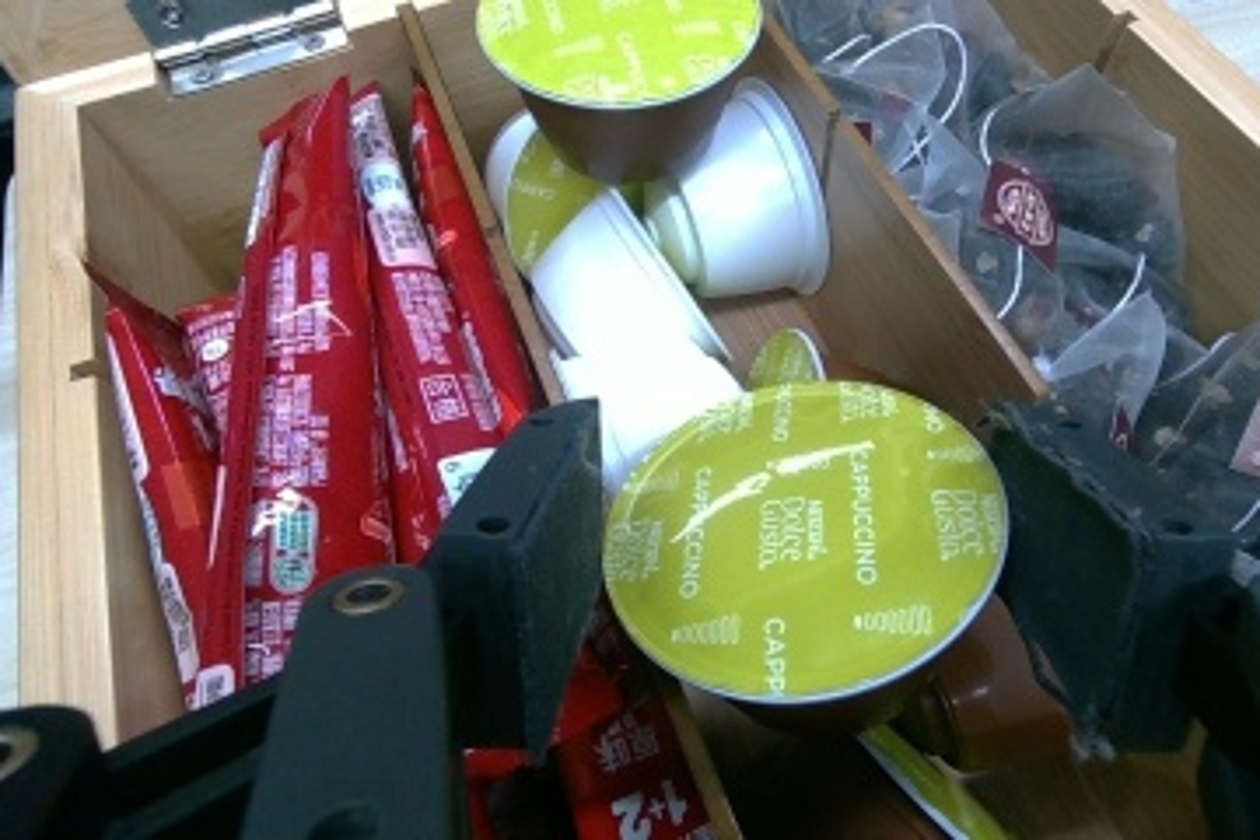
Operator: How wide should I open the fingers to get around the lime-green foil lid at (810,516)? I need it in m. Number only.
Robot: 0.046
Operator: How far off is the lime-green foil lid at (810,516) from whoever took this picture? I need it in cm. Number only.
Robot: 9.1
